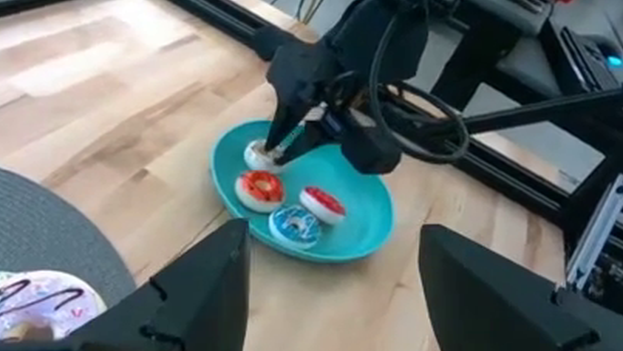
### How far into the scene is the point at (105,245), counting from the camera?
41.0cm.

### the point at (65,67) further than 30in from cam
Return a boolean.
False

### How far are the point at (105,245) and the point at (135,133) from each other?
15.0cm.

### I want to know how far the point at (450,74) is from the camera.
101.9cm.

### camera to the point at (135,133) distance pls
51.9cm.

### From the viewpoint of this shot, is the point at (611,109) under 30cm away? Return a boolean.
False

